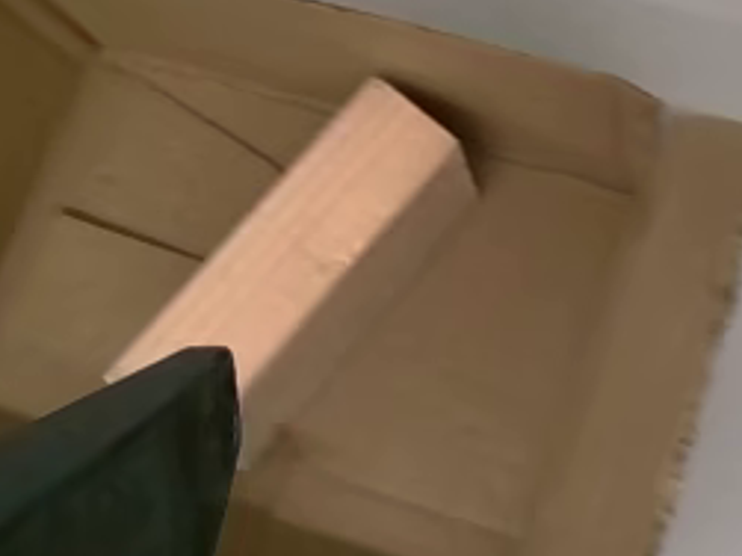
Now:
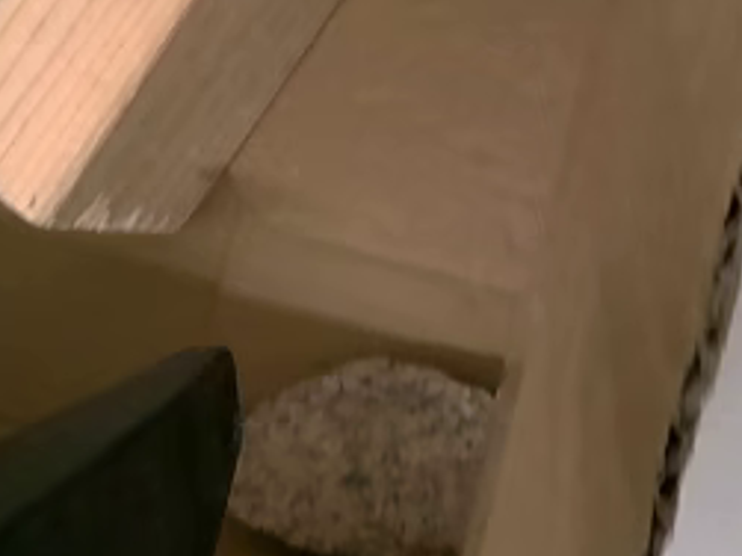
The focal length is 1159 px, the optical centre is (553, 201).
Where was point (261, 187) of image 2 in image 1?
[310, 442]
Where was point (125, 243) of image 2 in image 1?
hidden
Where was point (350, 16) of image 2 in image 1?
[388, 325]
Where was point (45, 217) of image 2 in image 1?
hidden
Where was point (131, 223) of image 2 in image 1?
hidden
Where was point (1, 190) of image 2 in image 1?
hidden
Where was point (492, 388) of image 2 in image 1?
out of view
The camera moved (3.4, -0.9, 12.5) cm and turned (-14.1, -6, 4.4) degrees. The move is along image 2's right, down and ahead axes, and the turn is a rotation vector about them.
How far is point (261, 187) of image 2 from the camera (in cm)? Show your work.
Same point in image 1: (310, 442)
Lens distortion: small
With the camera's turn undone = (310, 442) rotated by (14.1, 6, -4.4) degrees = (446, 165)
Disparity in x = 446 - 261 = 185 px
Pixels from centre = 446 - 553 = -107 px
Depth = (focal length * move right - pixels from centre * move ahead) / disparity = (1159 * 3.4 - (-107) * 12.5) / 185 = (3940.6 - (-1337.5)) / 185 = 5278.1 / 185 = 28.5 cm
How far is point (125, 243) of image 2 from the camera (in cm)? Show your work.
Same point in image 1: hidden, so can't triangulate
Estimated depth: about 28.9 cm
